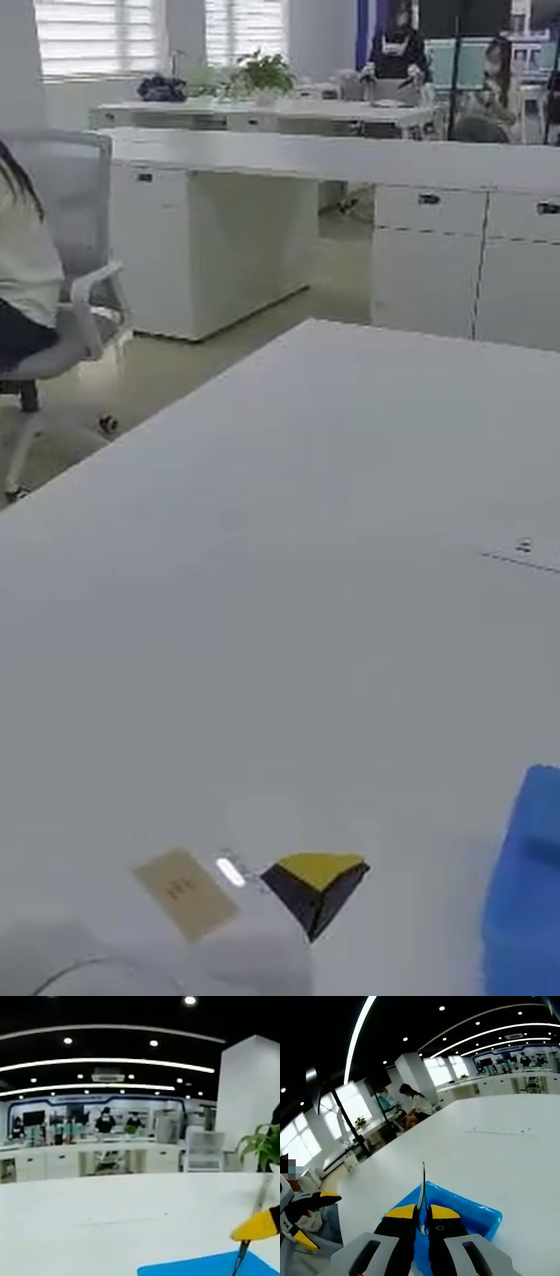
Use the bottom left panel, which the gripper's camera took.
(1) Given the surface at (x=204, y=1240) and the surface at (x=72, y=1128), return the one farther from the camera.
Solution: surface at (x=72, y=1128)
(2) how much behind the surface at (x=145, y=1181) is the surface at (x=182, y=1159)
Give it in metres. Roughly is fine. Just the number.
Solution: 2.0
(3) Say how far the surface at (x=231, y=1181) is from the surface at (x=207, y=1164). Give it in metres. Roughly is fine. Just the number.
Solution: 2.0
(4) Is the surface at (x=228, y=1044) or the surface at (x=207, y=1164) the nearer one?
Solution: surface at (x=207, y=1164)
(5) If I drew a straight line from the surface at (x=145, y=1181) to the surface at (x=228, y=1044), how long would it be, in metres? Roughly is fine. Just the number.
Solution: 3.6
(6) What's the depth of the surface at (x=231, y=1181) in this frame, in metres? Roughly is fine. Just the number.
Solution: 1.0
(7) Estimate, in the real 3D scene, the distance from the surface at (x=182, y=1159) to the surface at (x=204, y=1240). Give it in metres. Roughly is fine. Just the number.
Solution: 2.6
